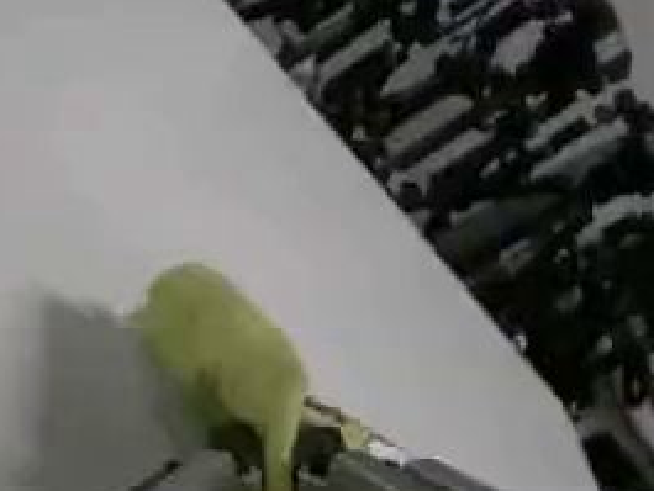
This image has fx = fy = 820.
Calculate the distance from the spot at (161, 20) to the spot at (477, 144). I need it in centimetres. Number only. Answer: 114.5
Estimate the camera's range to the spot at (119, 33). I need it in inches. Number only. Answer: 15.0
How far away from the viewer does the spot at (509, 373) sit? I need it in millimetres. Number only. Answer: 741
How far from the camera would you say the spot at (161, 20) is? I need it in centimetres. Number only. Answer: 44.3
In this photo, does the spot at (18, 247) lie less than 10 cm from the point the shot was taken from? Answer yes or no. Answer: no
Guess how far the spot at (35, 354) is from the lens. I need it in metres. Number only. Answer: 0.218
